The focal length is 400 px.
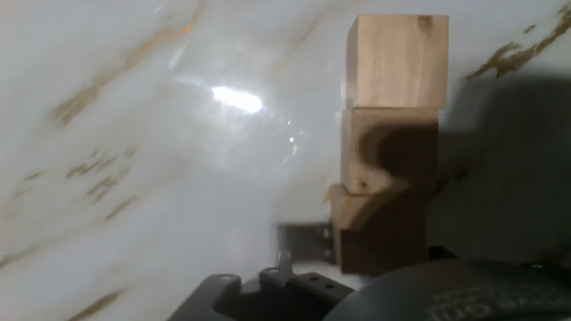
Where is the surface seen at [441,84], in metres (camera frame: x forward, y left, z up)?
(0.221, -0.082, 0.043)

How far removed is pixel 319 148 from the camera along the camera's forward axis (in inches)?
10.74

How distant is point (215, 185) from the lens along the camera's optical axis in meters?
0.28

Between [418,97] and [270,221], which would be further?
[270,221]

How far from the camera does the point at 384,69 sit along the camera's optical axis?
8.60 inches

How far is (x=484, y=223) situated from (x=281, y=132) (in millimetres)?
152

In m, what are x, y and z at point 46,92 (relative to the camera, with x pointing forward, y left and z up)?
(0.271, 0.163, 0.047)

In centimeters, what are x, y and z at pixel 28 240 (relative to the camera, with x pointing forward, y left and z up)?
(28.5, 18.5, -5.5)

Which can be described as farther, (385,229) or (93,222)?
(93,222)

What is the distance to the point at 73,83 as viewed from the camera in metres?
0.27

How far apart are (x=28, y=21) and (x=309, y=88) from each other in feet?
0.62

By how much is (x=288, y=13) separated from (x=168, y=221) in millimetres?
162

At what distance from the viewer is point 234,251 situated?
283 millimetres

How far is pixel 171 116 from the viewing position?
0.891 feet

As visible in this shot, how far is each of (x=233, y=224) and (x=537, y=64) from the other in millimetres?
228

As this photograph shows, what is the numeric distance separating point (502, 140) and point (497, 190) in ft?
0.11

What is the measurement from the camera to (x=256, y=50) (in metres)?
0.27

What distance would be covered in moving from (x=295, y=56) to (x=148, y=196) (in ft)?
0.45

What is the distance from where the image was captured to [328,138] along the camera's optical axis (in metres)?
0.27

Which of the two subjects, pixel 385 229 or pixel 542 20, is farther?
pixel 542 20

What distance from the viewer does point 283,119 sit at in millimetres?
271
